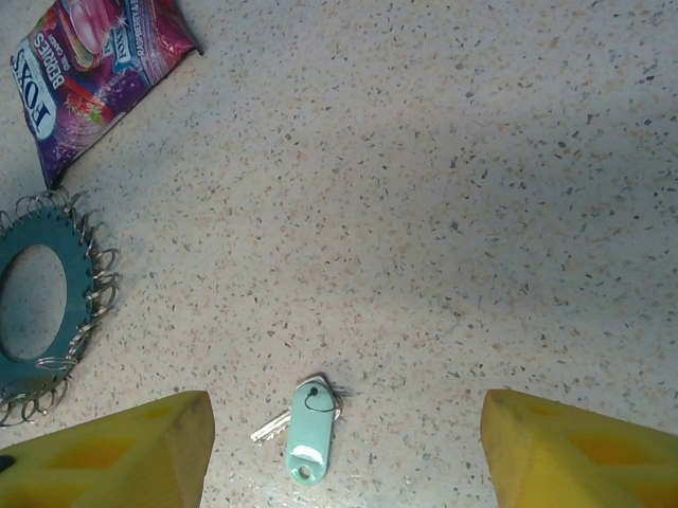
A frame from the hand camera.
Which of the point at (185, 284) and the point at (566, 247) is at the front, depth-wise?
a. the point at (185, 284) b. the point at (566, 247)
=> b. the point at (566, 247)
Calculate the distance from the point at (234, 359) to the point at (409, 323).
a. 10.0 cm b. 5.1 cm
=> a. 10.0 cm
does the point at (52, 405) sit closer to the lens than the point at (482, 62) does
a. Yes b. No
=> b. No
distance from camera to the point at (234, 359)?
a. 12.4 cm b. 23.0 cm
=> b. 23.0 cm
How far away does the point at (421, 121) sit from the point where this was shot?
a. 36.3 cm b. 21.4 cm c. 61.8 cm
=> b. 21.4 cm
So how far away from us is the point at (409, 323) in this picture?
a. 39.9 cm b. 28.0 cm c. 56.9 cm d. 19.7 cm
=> d. 19.7 cm
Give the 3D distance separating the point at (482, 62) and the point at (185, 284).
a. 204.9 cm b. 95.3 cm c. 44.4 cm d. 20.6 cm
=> d. 20.6 cm
